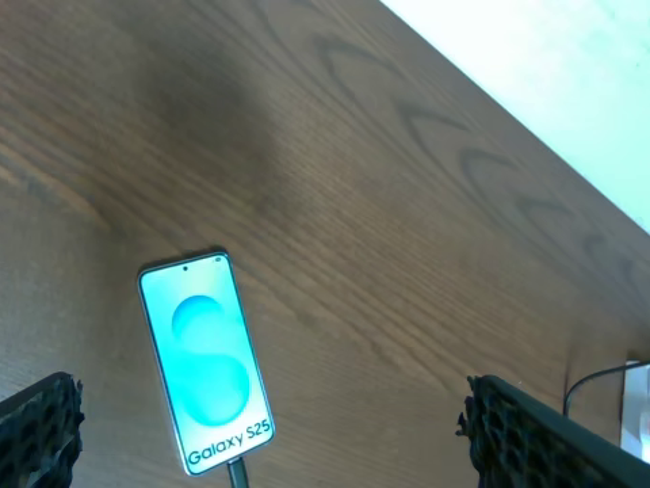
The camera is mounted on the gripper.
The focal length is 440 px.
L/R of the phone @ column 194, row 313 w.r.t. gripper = left
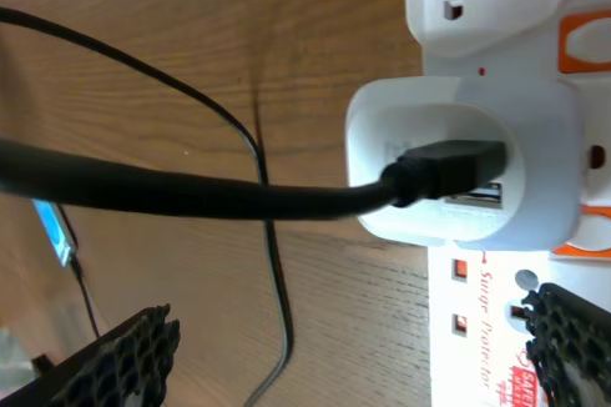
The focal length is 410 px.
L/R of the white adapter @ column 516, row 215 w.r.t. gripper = right
